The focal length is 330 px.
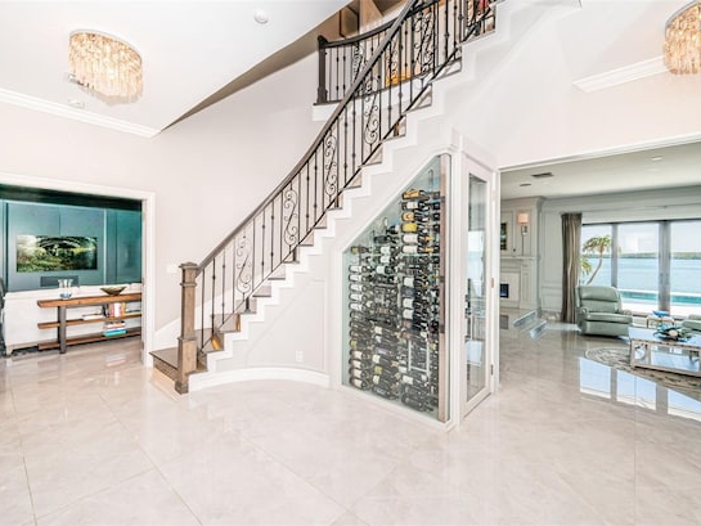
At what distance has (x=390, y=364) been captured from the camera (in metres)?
3.05

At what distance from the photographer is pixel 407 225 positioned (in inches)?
115

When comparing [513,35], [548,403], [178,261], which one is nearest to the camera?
[513,35]

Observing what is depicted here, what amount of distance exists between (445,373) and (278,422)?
1.41 metres

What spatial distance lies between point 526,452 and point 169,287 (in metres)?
4.17

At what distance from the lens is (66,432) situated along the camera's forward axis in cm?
247

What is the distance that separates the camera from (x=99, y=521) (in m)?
1.64

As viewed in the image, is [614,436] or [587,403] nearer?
[614,436]

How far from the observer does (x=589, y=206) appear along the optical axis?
7.54 m

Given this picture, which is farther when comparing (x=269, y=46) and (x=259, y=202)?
(x=259, y=202)

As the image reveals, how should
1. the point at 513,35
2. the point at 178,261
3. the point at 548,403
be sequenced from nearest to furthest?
the point at 513,35 → the point at 548,403 → the point at 178,261

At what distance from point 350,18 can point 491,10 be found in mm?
4239

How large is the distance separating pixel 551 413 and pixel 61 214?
8883mm

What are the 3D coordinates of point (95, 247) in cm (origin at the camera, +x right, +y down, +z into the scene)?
(-561, -34, 704)

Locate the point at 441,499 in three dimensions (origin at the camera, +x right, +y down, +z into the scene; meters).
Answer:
(0.50, 1.32, 1.88)

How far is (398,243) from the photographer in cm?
298

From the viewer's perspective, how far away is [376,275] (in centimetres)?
313

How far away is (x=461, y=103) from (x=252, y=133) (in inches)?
133

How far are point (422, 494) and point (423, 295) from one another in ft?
4.60

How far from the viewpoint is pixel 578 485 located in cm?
204

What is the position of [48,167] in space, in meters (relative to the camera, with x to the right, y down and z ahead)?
(-3.14, -0.99, 3.30)

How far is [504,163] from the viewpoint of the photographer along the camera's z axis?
10.8 ft

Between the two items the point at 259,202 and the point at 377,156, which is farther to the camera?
the point at 259,202
